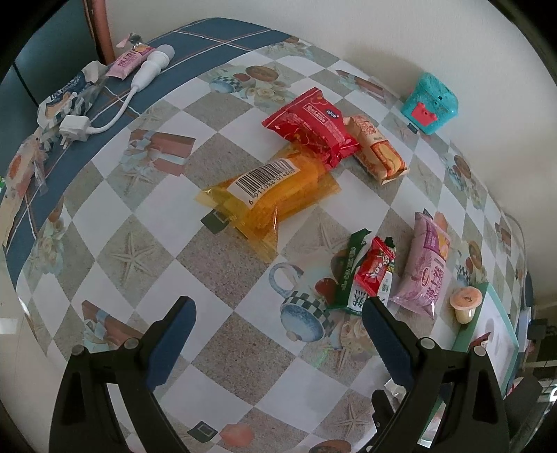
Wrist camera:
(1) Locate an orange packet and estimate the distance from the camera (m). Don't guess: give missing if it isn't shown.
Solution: 271,187, 0.143 m
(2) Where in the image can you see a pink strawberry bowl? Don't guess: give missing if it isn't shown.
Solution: missing
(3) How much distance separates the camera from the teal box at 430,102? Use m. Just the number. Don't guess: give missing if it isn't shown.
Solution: 0.214
